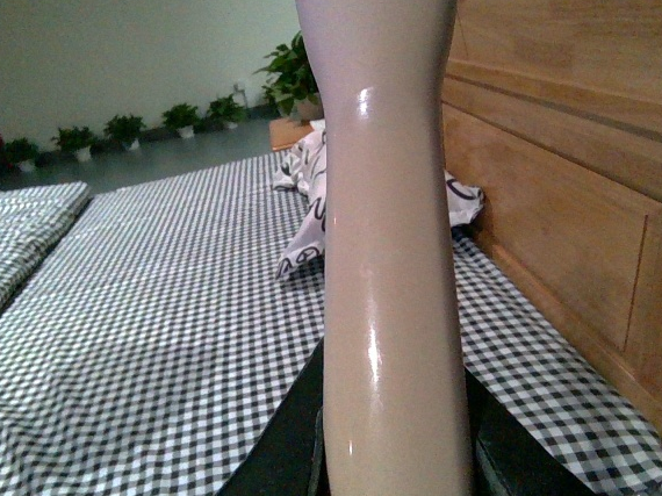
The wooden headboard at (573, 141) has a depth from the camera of 53.3 centimeters.
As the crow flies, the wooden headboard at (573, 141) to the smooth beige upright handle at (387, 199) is 53.9 centimeters.
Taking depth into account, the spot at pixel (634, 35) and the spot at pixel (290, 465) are 49.9 centimeters apart.
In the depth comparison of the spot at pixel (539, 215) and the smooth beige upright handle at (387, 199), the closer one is the smooth beige upright handle at (387, 199).
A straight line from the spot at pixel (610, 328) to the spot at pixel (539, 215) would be 17.9 centimeters long.
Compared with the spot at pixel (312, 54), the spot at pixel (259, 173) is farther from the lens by 144.0 centimeters.
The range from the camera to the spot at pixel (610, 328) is 53.7 centimeters.
